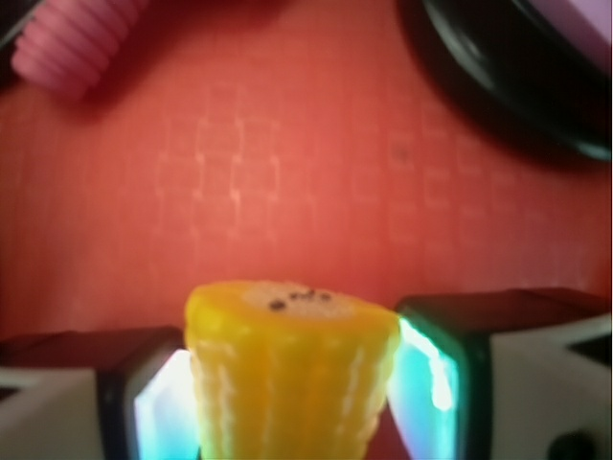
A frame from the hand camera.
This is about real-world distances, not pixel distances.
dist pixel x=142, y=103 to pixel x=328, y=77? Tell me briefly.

I'd say 1.7 inches.

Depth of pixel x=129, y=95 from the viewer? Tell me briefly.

The depth is 2.8 inches.

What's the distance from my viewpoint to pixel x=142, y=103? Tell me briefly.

2.8 inches from the camera.

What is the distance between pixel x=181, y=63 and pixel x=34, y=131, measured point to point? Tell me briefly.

It's about 1.5 inches.

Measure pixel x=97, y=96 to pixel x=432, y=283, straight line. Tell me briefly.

~3.4 inches

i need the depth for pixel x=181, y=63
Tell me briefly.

2.8 inches or so.

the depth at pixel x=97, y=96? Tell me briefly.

Somewhere near 2.8 inches.

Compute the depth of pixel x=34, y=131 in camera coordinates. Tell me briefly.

That's 2.7 inches.

